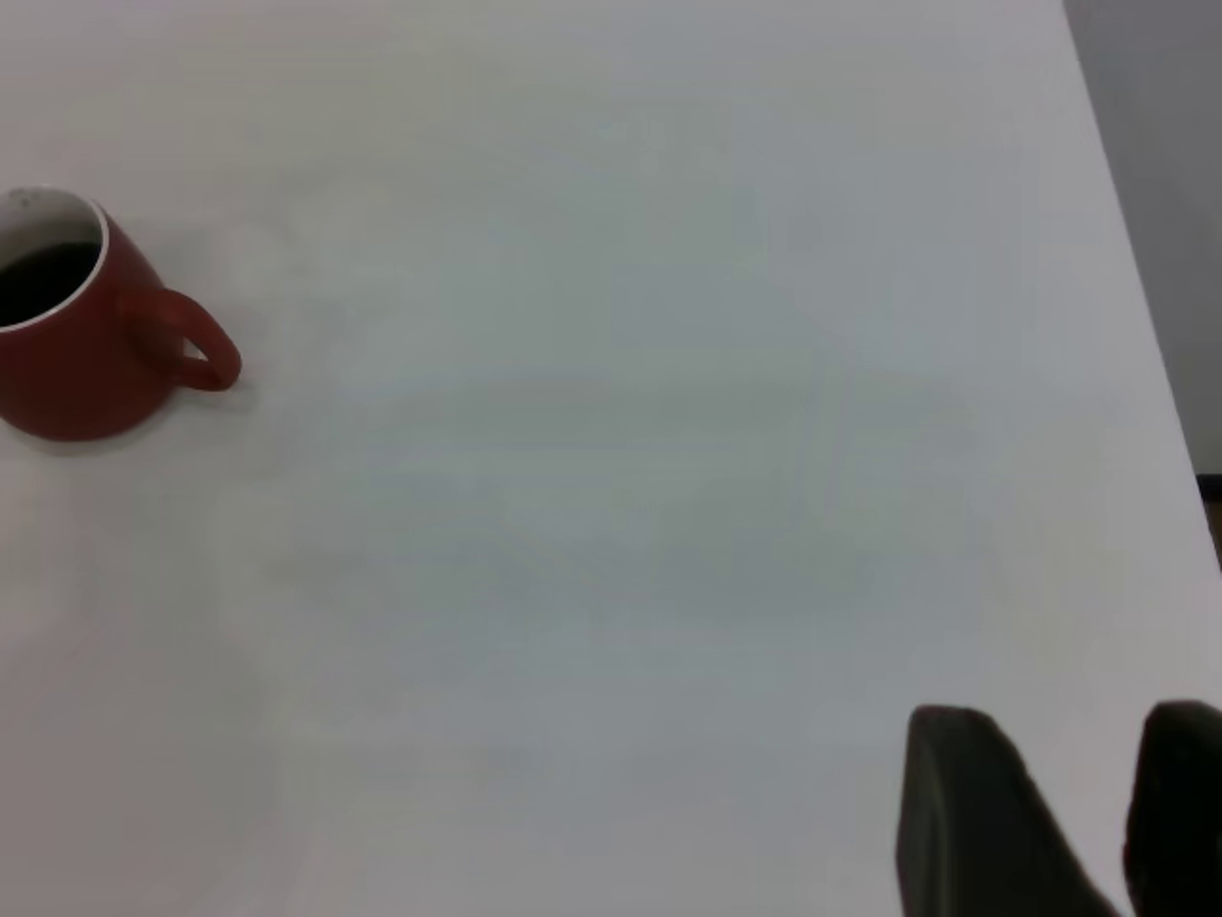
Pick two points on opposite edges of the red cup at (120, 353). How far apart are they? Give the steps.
Physical size ≈ 9.3 cm
Edge pixels: (120, 228), (120, 432)
Size in pixels = 432 − 228 = 204 px
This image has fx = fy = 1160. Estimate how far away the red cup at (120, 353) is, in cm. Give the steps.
Depth = focal length × physical size ÷ size in pixels = 1160 × 9.3 ÷ 204 = 52.9 cm
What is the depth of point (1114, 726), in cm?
47.6
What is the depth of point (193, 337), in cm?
50.9
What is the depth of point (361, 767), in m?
0.465
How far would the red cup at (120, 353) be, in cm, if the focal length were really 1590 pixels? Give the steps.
Depth = focal length × physical size ÷ size in pixels = 1590 × 9.3 ÷ 204 = 72.5 cm
